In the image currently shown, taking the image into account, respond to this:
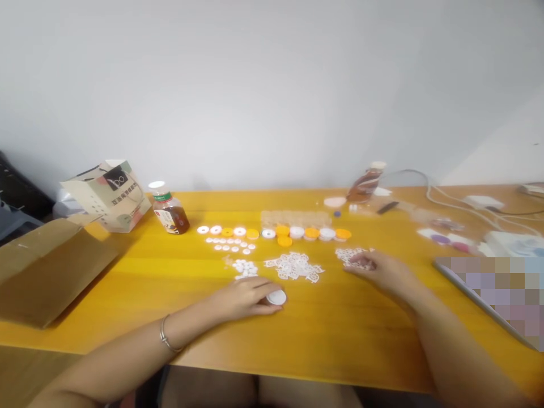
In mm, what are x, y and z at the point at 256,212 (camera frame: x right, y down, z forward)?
(-49, 37, 558)

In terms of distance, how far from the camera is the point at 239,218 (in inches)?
20.78

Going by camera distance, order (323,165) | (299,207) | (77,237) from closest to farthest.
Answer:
(77,237) → (299,207) → (323,165)

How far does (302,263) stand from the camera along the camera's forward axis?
1.359 feet

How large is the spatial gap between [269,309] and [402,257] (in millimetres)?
336

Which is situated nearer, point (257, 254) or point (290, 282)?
point (290, 282)

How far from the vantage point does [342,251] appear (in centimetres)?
46.9

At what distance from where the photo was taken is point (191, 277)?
0.35m

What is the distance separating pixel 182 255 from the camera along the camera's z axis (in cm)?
39.2

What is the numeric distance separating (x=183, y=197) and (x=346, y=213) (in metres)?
0.54

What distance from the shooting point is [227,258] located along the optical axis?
0.41 meters

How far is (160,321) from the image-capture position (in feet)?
0.78

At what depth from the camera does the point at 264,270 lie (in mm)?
393

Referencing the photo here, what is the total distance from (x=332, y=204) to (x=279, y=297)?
0.41m

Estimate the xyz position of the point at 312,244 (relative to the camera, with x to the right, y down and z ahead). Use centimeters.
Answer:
(9.1, 12.9, 47.6)

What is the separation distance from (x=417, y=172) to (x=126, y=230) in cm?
111.9

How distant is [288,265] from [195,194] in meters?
0.45

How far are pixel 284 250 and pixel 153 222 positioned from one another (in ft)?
1.30

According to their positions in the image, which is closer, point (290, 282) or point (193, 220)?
point (290, 282)

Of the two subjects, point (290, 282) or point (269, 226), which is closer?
point (290, 282)

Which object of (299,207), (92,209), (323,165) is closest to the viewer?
(92,209)

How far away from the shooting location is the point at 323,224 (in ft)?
1.77

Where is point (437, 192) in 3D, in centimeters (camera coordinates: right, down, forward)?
(51.7, -4.9, 76.3)
